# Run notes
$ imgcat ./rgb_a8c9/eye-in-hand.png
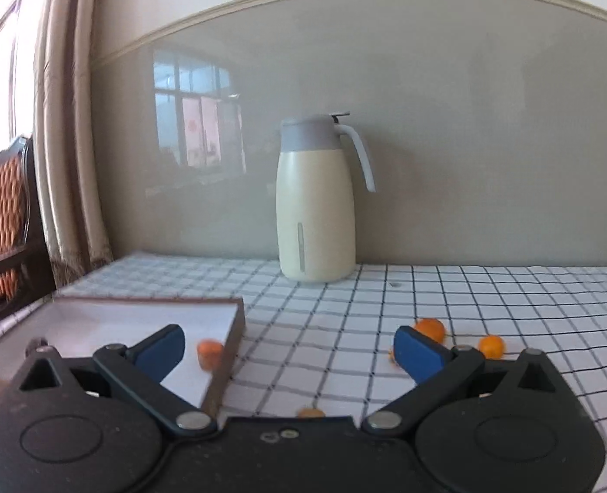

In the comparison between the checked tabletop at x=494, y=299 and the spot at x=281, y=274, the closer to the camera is the checked tabletop at x=494, y=299.
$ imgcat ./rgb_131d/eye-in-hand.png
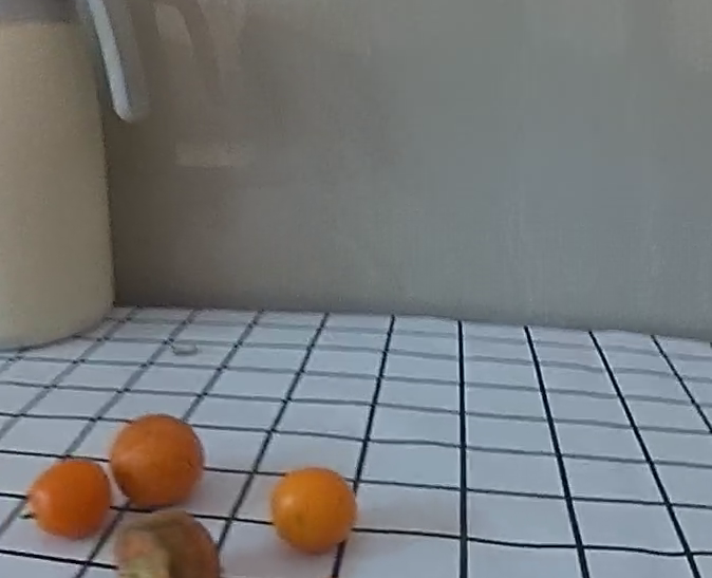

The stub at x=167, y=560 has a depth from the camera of 24.5 centimeters.
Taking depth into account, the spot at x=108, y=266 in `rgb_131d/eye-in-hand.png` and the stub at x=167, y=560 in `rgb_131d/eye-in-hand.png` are 33.7 centimeters apart.
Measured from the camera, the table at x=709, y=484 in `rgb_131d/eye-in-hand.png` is 34.9 centimeters away.
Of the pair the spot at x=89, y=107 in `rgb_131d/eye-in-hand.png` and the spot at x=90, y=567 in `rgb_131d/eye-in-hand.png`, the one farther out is the spot at x=89, y=107 in `rgb_131d/eye-in-hand.png`.
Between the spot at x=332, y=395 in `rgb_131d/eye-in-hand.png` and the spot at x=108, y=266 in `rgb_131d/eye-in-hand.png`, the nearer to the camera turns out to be the spot at x=332, y=395 in `rgb_131d/eye-in-hand.png`.
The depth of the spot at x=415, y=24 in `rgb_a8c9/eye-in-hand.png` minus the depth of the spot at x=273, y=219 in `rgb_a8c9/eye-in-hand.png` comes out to -18.6 centimeters.
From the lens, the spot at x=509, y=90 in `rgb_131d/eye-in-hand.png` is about 53.9 centimeters away.
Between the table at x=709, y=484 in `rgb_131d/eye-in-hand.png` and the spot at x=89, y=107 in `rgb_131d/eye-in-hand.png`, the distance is 44.0 centimeters.
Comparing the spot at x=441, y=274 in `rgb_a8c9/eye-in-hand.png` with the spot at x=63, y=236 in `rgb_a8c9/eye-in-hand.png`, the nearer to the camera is the spot at x=441, y=274 in `rgb_a8c9/eye-in-hand.png`.
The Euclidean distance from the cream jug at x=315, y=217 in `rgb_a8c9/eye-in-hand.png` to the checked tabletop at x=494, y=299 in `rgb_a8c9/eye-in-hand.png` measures 30.9 centimeters.
